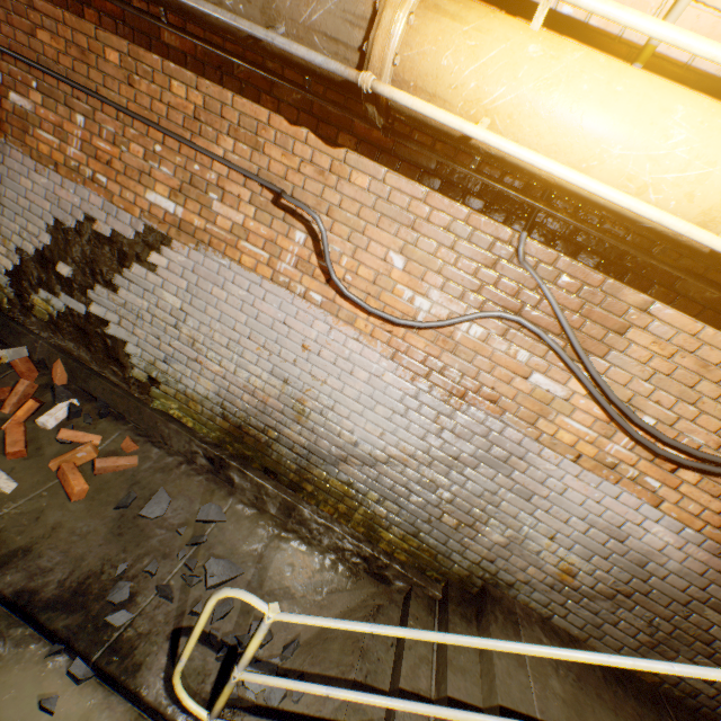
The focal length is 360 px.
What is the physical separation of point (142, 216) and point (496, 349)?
3134 millimetres

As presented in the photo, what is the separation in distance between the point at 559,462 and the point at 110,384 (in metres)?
4.03

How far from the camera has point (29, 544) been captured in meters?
2.53

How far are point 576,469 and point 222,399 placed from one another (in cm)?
299

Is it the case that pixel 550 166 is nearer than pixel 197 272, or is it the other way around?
pixel 550 166

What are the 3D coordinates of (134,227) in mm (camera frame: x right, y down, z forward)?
(-1973, -1166, 3148)

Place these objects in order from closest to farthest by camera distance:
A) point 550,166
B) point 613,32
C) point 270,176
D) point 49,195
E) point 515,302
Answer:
point 550,166
point 613,32
point 515,302
point 270,176
point 49,195

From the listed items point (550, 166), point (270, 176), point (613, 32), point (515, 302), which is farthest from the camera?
point (270, 176)

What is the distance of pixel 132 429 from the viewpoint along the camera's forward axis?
3438 mm

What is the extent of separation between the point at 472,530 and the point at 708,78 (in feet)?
9.99

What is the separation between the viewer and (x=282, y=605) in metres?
2.85

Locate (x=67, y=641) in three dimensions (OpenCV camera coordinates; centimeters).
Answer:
(-180, 172, 221)

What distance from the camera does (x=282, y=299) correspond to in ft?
9.74

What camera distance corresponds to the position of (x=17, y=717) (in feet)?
6.35

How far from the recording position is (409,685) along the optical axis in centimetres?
236

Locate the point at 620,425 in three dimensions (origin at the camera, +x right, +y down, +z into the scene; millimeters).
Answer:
(1764, 440, 2449)

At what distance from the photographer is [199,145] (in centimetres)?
281

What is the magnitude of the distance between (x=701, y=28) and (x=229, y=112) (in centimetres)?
265

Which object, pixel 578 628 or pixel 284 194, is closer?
pixel 284 194

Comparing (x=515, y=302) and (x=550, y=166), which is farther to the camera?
(x=515, y=302)

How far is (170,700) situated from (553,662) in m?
2.60

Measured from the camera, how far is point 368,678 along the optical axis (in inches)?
96.1

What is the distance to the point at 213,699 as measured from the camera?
7.42 feet
